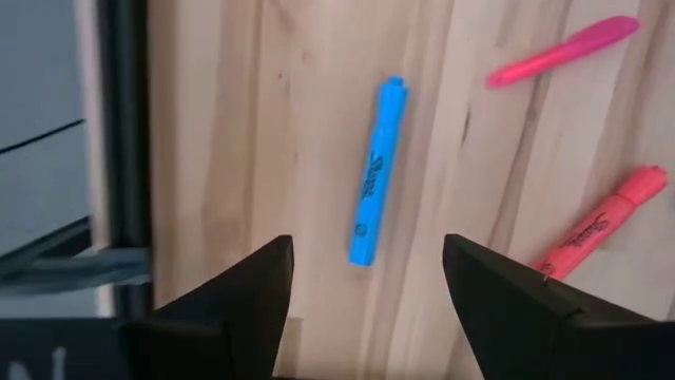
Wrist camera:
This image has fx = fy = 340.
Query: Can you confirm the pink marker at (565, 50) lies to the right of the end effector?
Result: yes
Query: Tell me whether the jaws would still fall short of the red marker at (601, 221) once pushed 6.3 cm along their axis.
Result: yes
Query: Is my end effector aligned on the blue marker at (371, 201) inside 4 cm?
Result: yes
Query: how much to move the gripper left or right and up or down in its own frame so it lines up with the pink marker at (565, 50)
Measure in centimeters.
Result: It's 12.6 cm to the right and 6.7 cm up.
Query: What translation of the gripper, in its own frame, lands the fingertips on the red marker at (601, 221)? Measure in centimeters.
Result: In the end effector's frame, the offset from the fingertips to the red marker at (601, 221) is 16.6 cm to the right, 4.0 cm down and 11.3 cm forward.
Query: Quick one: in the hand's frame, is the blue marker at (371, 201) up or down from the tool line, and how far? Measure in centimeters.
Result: The up/down move of the end effector in its own frame that lines it up with the blue marker at (371, 201) is 2.3 cm down.
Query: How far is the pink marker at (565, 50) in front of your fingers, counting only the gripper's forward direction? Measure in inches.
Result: Close to 5.0 in.
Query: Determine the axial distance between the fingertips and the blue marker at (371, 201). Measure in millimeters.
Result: Close to 105 mm.
